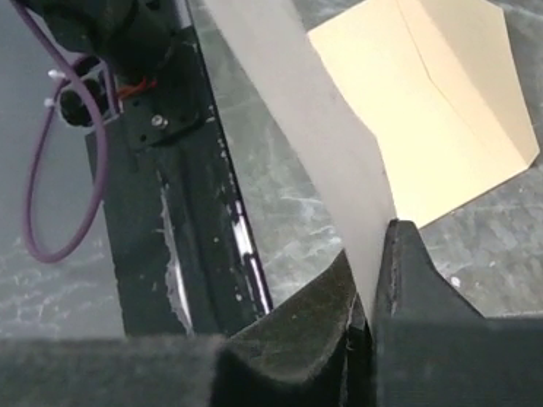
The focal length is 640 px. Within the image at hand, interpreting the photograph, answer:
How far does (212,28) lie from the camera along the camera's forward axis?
24.73 inches

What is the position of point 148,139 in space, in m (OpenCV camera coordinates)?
(-0.105, -0.058, 0.597)

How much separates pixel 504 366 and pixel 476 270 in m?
0.427

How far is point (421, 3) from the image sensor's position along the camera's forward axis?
20.98 inches

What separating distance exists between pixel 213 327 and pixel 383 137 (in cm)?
19.6

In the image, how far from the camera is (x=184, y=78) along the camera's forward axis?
60.6cm

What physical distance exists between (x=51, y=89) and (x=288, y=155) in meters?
0.278

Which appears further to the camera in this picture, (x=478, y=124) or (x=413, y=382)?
(x=478, y=124)

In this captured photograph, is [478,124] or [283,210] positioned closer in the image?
[478,124]

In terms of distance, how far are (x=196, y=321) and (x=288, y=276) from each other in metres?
0.079

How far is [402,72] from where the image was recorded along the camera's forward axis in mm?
518

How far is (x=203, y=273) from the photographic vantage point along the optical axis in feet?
1.740

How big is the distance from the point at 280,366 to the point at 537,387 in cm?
1.9

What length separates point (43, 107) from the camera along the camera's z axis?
0.678m

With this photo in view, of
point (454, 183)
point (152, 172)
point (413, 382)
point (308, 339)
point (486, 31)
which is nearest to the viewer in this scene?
point (413, 382)

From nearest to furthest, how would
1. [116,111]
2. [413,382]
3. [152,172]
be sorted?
[413,382] < [152,172] < [116,111]

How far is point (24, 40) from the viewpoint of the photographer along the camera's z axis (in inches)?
28.65

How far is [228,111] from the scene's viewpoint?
581 mm

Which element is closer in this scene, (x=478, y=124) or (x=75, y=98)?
(x=478, y=124)

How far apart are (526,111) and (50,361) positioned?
0.468 meters

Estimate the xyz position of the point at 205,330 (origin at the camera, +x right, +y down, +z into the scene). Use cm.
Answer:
(-4.7, 9.5, 51.1)

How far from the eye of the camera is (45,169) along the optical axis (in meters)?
0.644

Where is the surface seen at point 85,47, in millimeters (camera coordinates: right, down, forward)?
(-148, -129, 553)
